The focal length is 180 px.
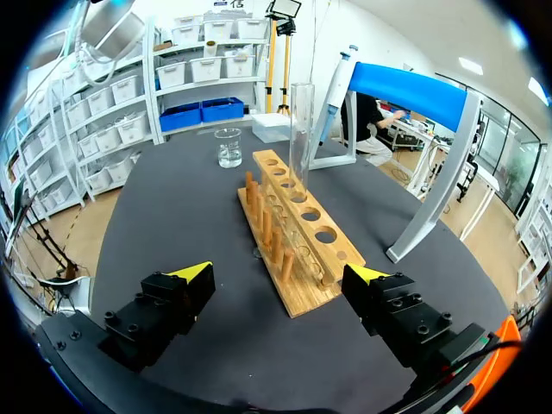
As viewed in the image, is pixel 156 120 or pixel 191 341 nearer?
pixel 191 341

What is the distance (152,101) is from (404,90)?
186.8cm

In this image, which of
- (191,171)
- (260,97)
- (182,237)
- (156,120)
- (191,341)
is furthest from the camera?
(260,97)

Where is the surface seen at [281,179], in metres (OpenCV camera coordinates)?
(0.003, -0.028, 0.237)

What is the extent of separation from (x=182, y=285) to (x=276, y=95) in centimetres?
248.0

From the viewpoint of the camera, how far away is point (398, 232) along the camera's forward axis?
27.8cm

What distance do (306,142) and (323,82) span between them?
2.757 m

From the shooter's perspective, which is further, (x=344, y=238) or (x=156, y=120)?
(x=156, y=120)

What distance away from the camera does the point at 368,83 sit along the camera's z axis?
0.812 ft

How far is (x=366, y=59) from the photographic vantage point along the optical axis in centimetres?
215.7

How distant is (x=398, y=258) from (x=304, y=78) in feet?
8.499

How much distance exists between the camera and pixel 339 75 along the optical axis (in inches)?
10.69

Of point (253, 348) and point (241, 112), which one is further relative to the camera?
point (241, 112)

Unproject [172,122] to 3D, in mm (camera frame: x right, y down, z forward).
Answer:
(-1000, -738, 1367)

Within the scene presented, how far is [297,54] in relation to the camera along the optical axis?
72.11 inches

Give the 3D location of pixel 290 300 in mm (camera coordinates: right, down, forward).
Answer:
(12, 111, 182)

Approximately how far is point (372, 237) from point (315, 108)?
8.714 ft

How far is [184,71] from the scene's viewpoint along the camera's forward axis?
119.4 centimetres

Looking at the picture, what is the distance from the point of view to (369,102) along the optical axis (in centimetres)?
130.4

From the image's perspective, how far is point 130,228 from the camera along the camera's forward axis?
25.7 centimetres

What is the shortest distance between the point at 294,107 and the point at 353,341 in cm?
24.9

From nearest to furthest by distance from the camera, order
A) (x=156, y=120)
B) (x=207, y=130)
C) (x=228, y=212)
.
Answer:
(x=228, y=212) < (x=156, y=120) < (x=207, y=130)

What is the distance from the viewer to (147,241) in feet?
0.799
